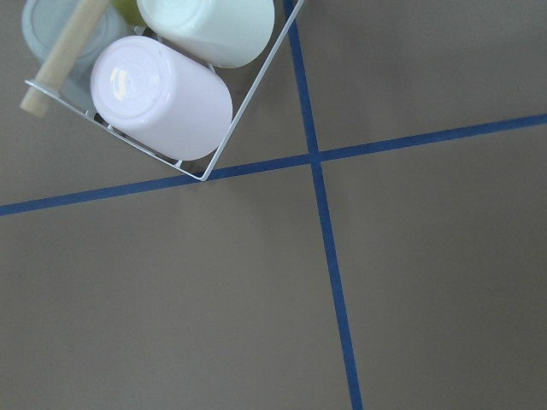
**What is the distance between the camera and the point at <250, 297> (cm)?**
about 38.3 cm

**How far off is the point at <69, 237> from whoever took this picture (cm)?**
about 39.6 cm

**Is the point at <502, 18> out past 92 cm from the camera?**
no

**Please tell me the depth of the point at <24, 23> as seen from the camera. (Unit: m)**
about 0.236 m

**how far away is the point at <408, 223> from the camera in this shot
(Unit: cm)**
about 38.0 cm

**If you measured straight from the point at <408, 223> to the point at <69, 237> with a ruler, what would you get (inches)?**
about 13.1 in

